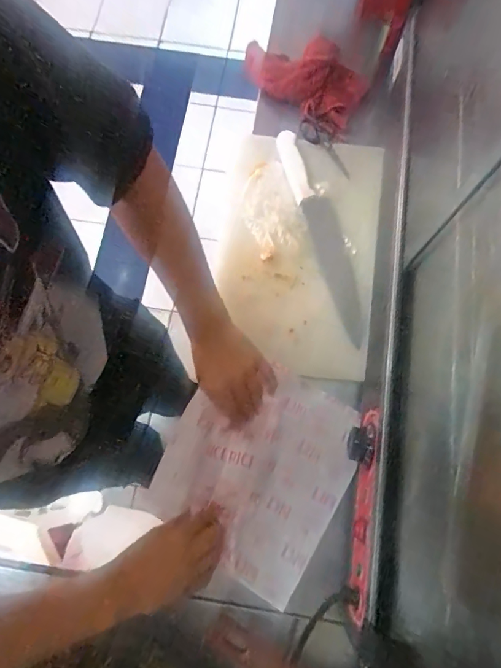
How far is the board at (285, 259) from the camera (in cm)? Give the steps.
Endpoints: (297, 140), (299, 375)
True span ≈ 36.6 cm
Apparent span = √((299 − 297)² + (375 − 140)²) = 235 px
Focal length ≈ 430 px
Distance from the camera = focal length × true span / apparent span = 430 × 36.6 / 235 = 67.0 cm
